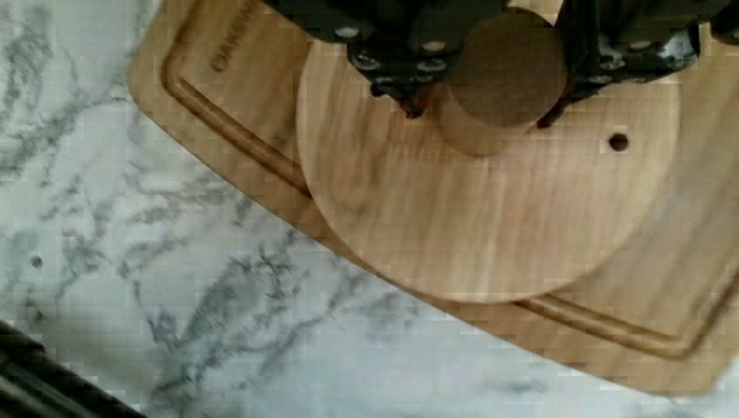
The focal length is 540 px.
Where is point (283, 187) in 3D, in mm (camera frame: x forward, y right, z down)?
(243, -43, -7)

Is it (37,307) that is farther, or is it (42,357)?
(37,307)

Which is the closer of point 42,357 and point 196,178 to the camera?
point 42,357

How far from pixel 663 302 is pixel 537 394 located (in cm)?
6.9

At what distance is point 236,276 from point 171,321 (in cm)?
4.1

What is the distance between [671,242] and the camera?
0.735 ft

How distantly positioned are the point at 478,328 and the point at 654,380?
7.5 cm

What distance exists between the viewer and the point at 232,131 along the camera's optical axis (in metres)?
0.247

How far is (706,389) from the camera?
22.2 centimetres

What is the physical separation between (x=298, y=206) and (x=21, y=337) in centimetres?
11.5

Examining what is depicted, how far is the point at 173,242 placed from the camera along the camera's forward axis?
0.887 ft

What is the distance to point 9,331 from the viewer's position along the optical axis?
19.6cm

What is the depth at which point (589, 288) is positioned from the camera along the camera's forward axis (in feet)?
0.748

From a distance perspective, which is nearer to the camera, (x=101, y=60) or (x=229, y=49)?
(x=229, y=49)

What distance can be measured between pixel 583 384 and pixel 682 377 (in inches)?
1.59

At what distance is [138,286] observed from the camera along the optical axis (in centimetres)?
27.3

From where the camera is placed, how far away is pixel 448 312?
0.781 ft

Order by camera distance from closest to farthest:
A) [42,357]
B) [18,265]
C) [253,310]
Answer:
[42,357] → [253,310] → [18,265]

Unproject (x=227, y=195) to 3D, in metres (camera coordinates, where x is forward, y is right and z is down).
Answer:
(0.266, -0.074, -0.004)

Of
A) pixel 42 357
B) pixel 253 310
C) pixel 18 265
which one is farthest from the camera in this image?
pixel 18 265

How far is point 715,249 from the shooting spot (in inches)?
8.73

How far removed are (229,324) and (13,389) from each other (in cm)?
9.7

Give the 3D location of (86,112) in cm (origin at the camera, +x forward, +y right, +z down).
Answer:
(27.9, -15.1, -4.7)
